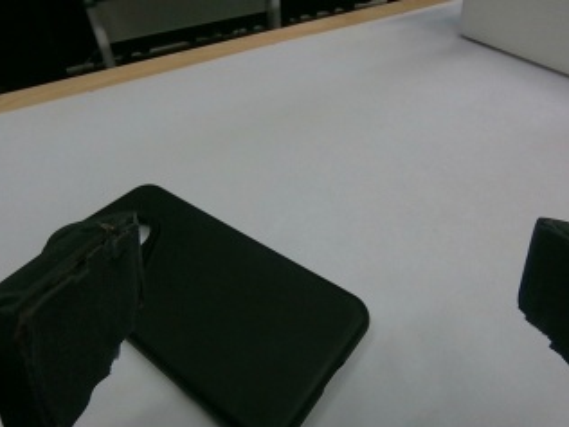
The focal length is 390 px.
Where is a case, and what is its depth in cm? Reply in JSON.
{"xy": [247, 328], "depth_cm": 16.8}
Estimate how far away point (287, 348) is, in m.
0.161
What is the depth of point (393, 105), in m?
0.330
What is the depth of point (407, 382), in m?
0.159
